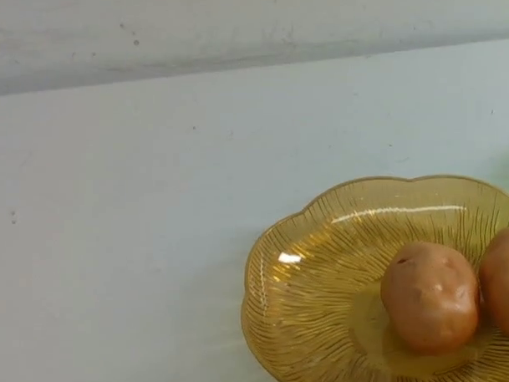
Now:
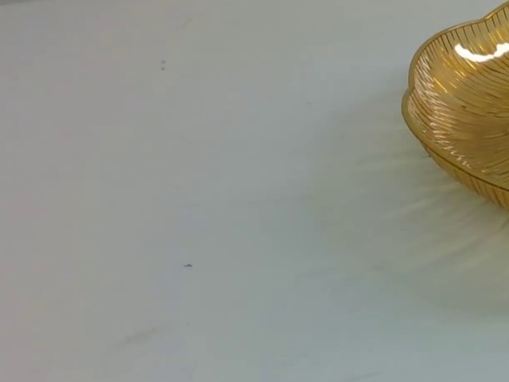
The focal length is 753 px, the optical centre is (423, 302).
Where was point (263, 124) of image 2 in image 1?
[116, 299]
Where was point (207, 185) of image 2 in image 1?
[75, 373]
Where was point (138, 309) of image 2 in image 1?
out of view
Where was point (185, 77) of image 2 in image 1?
[35, 236]
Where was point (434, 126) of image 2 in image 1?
[265, 326]
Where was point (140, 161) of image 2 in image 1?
[9, 345]
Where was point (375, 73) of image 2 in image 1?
[211, 237]
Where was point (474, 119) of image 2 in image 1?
[296, 307]
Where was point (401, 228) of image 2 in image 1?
out of view
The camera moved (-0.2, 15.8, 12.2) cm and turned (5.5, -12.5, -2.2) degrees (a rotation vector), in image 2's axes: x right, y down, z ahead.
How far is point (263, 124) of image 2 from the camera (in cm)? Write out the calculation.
In image 1: (116, 299)
Lens distortion: small
With the camera's turn undone = (116, 299) rotated by (-5.5, 12.5, 2.2) degrees = (293, 362)
Disparity in y = 362 - 124 = 238 px
Pixels from centre = 362 - 302 = 60 px
Depth = (focal length · move down - pixels from centre · move ahead) / disparity = (753 · 15.8 - 60 · 12.2) / 238 = (11897.4 - 732) / 238 = 11165.4 / 238 = 46.9 cm
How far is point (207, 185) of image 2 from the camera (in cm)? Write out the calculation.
In image 1: (75, 373)
Lens distortion: small
With the camera's turn undone = (75, 373) rotated by (-5.5, 12.5, 2.2) degrees = (252, 430)
Disparity in y = 430 - 185 = 245 px
Pixels from centre = 430 - 302 = 128 px
Depth = (focal length · move down - pixels from centre · move ahead) / disparity = (753 · 15.8 - 128 · 12.2) / 245 = (11897.4 - 1561.6) / 245 = 10335.8 / 245 = 42.2 cm
